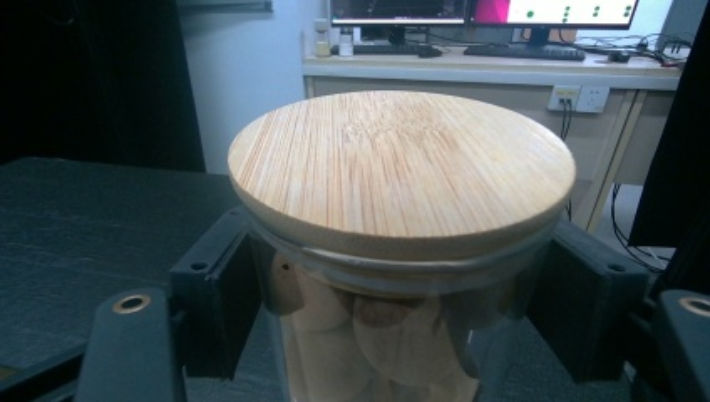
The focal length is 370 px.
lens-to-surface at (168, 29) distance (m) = 1.22
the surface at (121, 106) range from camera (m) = 1.38
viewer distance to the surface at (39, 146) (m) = 1.51
